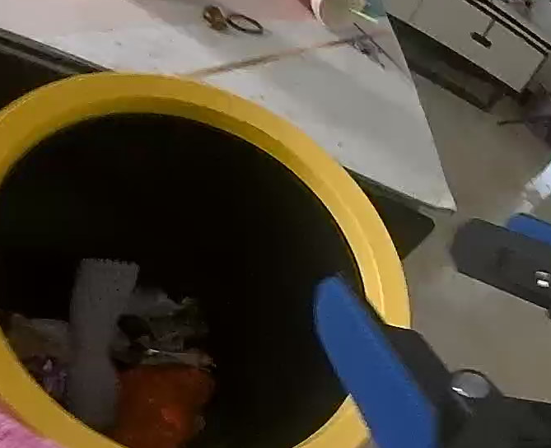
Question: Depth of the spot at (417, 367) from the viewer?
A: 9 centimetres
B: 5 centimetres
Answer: A

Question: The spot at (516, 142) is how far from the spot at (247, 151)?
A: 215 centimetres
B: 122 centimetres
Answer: A

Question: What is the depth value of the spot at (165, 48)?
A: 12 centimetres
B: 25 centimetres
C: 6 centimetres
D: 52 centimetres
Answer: D

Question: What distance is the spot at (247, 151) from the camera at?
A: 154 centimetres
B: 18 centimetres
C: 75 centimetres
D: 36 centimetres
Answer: D

